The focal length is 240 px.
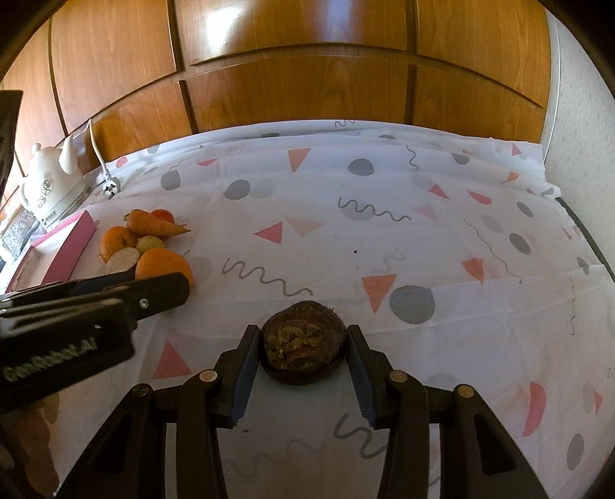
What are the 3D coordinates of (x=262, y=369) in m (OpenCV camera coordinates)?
(-0.020, 0.052, 0.112)

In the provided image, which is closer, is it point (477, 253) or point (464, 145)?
point (477, 253)

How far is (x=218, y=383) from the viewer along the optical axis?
73 millimetres

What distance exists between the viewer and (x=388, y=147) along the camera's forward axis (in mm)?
233

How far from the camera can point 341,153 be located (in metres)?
0.238

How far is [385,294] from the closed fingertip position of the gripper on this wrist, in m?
0.055

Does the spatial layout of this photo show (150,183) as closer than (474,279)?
No

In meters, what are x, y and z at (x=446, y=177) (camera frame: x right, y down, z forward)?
(0.174, -0.109, 0.230)

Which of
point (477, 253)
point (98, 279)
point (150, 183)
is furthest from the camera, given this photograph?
point (150, 183)

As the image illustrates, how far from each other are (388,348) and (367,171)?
7.68 inches

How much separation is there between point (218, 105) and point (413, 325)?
0.426m

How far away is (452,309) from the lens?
126 millimetres

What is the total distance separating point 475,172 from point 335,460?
1.069ft

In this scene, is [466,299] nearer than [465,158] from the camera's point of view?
Yes

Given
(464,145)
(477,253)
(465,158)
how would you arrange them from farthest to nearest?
(464,145)
(465,158)
(477,253)

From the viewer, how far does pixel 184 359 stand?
0.116 metres

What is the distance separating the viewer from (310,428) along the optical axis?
3.57 inches

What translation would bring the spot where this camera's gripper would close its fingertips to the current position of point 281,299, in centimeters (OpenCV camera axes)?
(-1.3, -1.7, 1.3)

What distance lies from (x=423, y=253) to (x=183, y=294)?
0.540 ft

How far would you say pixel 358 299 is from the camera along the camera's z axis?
0.456 ft

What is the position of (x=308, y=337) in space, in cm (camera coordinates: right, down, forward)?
(0.3, 3.0, 9.8)

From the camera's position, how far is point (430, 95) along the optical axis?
28.2 cm

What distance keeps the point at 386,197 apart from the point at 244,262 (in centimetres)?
14.5

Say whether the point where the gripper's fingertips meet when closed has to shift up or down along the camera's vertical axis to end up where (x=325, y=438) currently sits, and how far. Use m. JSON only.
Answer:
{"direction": "down", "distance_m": 0.041}

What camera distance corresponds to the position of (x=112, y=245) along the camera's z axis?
14.8 cm

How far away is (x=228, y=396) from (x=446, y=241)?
0.186m

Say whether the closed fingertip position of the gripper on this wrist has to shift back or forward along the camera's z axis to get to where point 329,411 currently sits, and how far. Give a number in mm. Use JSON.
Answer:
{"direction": "back", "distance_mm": 34}
